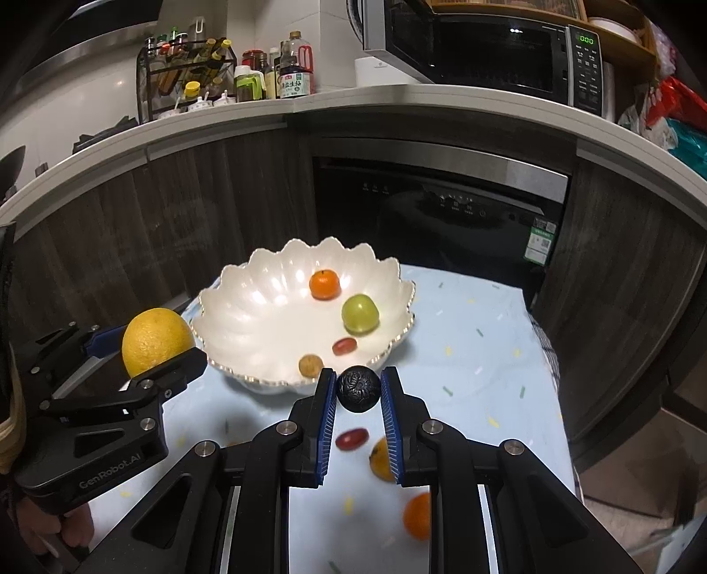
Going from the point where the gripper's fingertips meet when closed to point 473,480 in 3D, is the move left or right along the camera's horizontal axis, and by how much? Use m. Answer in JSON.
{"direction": "right", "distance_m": 0.026}

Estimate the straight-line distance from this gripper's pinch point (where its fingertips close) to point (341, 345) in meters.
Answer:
0.195

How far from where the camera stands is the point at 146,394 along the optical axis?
9.0cm

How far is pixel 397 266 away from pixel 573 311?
0.369 metres

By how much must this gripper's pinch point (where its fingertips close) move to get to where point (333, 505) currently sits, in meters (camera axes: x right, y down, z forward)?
(-0.022, 0.140, 0.062)

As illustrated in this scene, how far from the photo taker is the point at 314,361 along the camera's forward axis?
0.292m

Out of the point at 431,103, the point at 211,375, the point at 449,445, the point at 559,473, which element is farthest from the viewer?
the point at 431,103

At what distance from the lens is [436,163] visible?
44.7 cm

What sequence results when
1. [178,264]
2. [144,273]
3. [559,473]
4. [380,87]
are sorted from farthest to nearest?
[178,264] → [144,273] → [380,87] → [559,473]

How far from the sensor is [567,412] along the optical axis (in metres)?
0.506

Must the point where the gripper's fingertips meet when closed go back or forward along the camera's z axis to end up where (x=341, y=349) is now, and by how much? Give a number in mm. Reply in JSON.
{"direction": "forward", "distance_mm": 194}

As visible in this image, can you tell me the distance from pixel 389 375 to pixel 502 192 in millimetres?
443

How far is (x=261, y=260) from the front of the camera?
413 millimetres

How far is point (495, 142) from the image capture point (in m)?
0.358

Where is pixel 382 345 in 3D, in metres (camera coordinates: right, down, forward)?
(0.029, 0.048, 0.315)

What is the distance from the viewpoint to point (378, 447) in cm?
21.2

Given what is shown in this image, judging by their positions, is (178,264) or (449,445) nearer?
(449,445)

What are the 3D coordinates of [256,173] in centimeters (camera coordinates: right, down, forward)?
(-24.2, -31.2, 56.7)

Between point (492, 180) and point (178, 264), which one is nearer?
point (492, 180)

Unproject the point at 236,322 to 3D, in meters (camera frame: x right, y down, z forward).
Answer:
(-0.171, 0.026, 0.360)

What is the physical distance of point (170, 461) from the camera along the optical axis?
8.02 inches

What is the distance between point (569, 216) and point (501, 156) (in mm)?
155

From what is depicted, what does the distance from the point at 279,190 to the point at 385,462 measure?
65.9 centimetres

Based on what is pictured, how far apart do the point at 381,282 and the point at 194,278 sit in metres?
0.442

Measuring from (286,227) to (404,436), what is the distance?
722 millimetres

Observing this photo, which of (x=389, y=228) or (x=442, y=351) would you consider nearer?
(x=442, y=351)

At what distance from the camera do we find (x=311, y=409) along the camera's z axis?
0.086 metres
